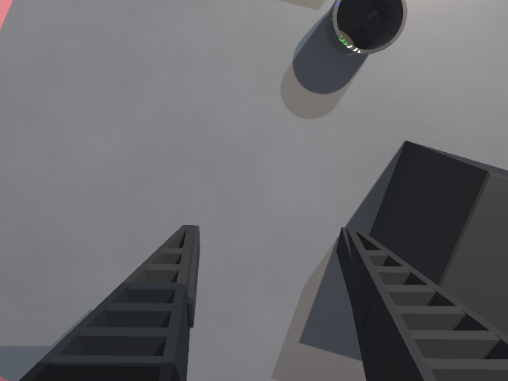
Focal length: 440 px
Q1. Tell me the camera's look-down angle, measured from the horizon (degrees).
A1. 77

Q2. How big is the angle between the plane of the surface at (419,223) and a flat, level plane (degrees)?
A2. 90

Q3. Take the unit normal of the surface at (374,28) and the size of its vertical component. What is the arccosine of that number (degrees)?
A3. 0

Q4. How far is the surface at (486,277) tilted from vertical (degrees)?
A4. 90

